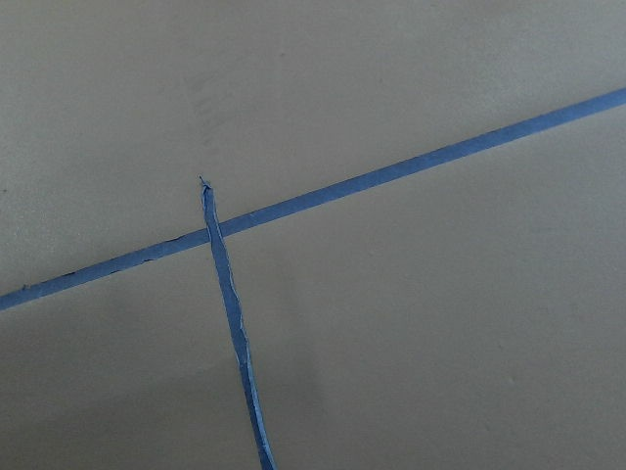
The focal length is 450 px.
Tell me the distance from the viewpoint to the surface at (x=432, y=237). 27.8 cm
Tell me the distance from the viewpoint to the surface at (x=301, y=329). 27.6 cm
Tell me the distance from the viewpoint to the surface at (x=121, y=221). 31.3 cm
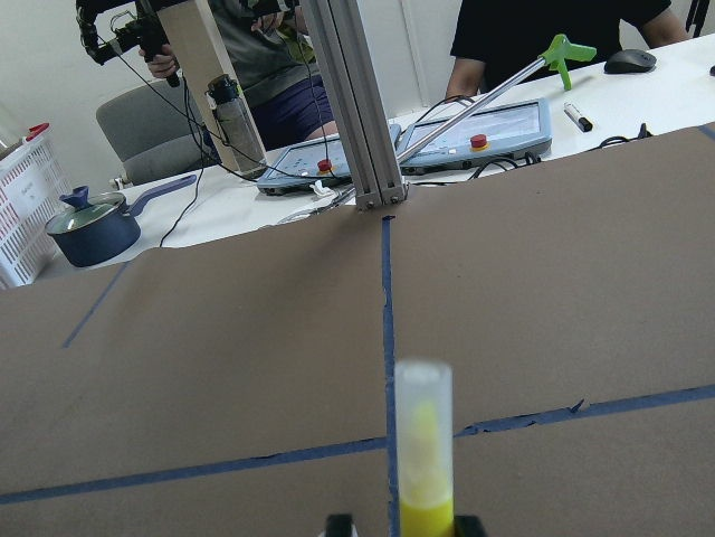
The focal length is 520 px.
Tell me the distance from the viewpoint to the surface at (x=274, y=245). 69.2 cm
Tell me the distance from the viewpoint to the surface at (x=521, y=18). 137.0 cm
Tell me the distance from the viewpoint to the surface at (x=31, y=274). 106.1 cm
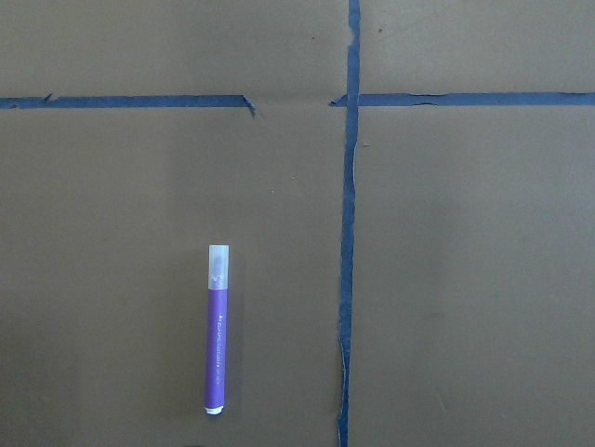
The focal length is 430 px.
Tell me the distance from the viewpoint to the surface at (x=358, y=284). 34.4 cm
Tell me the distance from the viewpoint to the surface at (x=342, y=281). 34.5 cm
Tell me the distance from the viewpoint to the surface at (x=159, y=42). 37.1 cm
